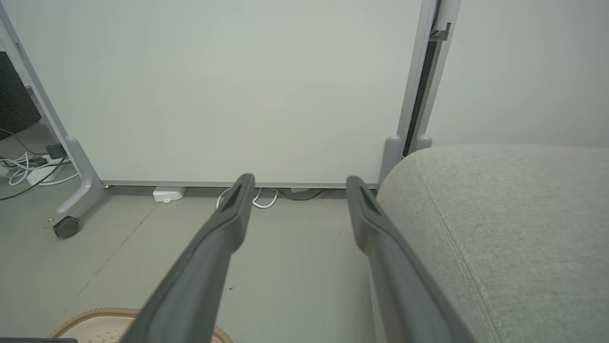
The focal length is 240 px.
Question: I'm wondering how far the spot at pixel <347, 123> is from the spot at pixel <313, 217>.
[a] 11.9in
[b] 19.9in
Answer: [a] 11.9in

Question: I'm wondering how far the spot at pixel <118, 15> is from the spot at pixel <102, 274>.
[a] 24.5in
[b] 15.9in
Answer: [a] 24.5in

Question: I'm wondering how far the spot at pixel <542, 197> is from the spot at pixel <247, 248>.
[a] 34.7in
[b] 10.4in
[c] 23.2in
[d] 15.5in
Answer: [c] 23.2in

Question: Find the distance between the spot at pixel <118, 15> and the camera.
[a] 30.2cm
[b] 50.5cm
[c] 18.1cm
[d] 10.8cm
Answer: [b] 50.5cm

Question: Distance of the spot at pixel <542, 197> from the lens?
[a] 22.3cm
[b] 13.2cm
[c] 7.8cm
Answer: [a] 22.3cm

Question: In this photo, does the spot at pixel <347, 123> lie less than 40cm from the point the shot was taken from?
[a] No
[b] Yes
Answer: [a] No

